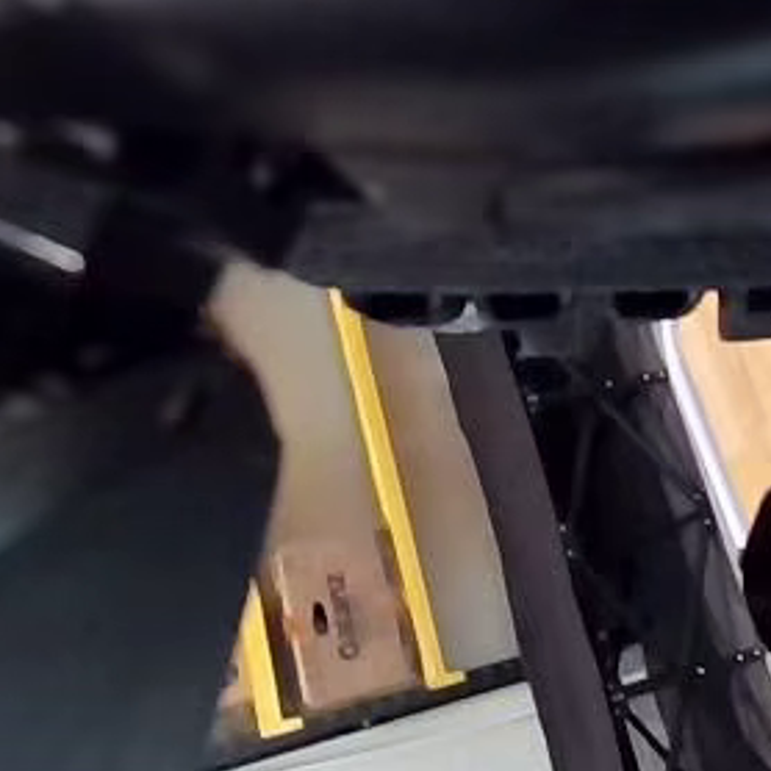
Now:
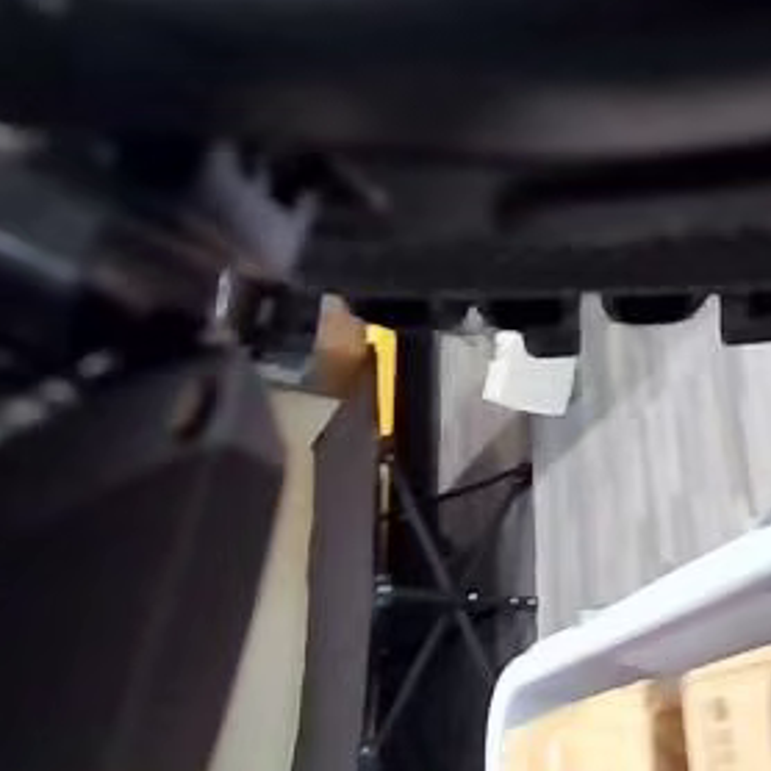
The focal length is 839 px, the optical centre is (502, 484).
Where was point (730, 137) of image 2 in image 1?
on the gripper
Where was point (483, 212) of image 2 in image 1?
on the gripper
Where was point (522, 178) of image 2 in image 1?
on the gripper
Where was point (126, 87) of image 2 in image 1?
on the gripper
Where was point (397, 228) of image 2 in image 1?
on the gripper
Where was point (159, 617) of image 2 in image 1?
on the gripper
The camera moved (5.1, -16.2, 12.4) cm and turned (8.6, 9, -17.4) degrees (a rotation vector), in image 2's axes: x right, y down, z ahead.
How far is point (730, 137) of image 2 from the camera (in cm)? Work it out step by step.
In image 1: it moves with the camera, so can't triangulate
Depth ≈ 5.4 cm
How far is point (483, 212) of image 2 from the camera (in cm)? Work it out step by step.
In image 1: it moves with the camera, so can't triangulate
Depth ≈ 6.4 cm
